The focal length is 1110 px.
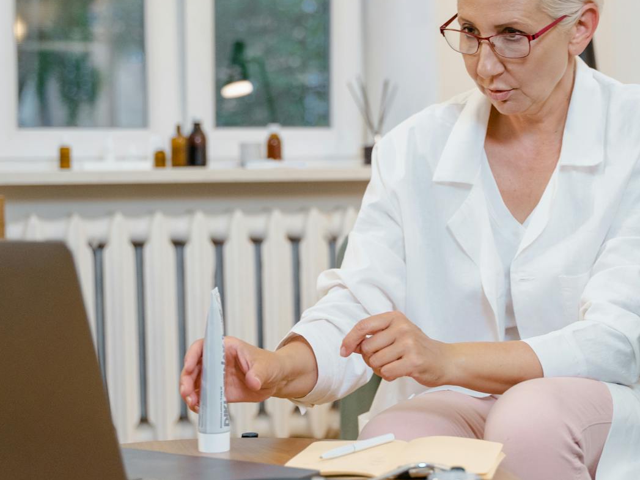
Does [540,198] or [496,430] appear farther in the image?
[540,198]

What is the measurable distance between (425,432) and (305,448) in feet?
0.75

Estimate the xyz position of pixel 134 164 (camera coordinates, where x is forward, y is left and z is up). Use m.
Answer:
(3.22, 0.53, 0.22)

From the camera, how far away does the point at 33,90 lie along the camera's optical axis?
3.26 m

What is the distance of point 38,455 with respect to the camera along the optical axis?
34.5 inches

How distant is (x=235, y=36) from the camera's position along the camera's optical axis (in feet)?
11.1

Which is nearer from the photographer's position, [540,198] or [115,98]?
[540,198]

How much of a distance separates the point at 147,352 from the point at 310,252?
541 millimetres

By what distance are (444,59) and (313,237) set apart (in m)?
0.63

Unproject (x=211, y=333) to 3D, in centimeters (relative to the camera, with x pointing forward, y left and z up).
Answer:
(115, 11, -10)

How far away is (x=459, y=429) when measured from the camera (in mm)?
1431

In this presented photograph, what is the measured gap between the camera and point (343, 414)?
1940 millimetres

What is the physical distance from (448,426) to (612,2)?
1.70m

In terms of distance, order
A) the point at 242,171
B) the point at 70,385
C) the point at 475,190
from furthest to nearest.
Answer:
1. the point at 242,171
2. the point at 475,190
3. the point at 70,385

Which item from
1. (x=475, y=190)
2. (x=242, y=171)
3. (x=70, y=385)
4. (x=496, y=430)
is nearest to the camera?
(x=70, y=385)

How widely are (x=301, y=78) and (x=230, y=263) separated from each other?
27.1 inches

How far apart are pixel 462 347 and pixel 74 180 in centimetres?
185

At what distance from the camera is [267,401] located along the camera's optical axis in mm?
3305

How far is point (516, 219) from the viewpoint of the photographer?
1642 millimetres

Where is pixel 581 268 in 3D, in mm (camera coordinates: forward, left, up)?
(1542, -368, -41)

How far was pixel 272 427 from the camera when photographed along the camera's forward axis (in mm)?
3252

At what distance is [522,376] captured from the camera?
1.39m

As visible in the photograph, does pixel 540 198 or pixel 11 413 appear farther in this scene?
pixel 540 198
